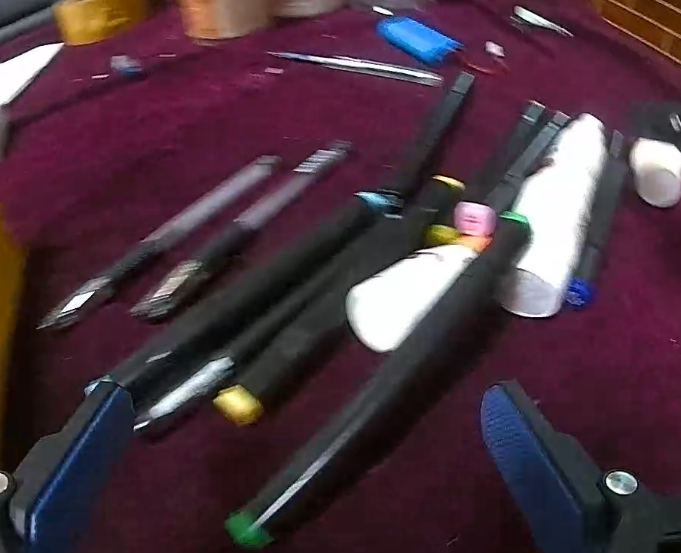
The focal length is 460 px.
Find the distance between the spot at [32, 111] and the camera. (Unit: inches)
~12 inches.
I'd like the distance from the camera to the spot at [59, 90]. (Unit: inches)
~13 inches.
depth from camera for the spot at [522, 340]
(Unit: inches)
~7 inches.
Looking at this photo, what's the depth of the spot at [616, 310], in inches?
~7 inches.
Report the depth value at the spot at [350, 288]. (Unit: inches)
~7 inches.
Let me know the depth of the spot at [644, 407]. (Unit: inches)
~6 inches.
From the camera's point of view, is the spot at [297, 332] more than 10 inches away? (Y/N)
N.
